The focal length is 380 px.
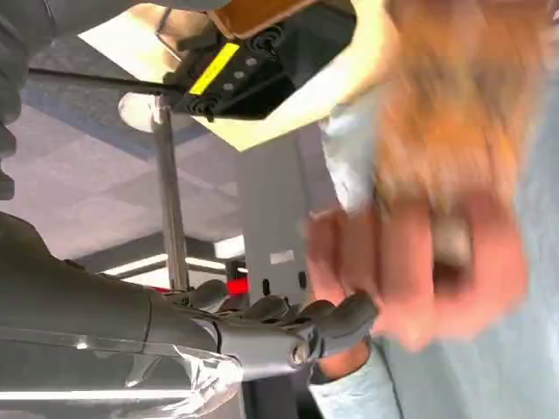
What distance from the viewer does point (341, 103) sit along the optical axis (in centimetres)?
57.4

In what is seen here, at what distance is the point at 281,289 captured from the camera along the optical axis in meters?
1.11

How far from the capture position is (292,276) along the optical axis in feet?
3.66

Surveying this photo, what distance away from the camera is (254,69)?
15.55 inches

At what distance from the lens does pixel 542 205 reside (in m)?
0.44

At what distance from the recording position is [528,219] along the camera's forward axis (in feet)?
1.45

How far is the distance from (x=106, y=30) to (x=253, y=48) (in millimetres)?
156

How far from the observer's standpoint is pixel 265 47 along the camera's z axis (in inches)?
14.21

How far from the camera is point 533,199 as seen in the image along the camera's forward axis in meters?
0.44

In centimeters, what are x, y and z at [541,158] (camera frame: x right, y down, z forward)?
(30.4, -5.9, 44.6)

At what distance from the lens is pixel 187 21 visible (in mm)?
377

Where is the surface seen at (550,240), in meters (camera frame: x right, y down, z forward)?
(0.304, 0.035, 0.430)

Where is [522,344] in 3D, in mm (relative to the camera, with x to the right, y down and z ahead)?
(271, 151, 426)
